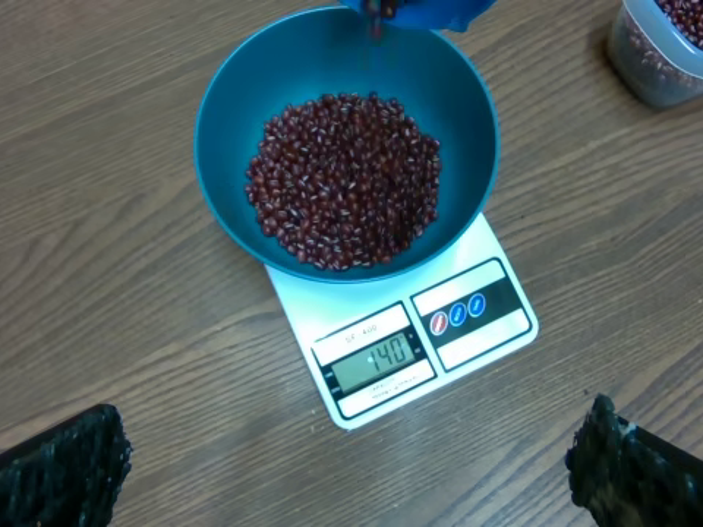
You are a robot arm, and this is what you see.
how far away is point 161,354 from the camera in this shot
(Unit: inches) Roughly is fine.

roughly 13 in

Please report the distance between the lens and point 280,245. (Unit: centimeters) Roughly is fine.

roughly 30 cm

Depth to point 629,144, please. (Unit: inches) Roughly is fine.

roughly 15 in

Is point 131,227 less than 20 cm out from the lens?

no

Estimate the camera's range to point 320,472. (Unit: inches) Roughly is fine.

roughly 12 in

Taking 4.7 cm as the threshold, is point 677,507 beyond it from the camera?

yes

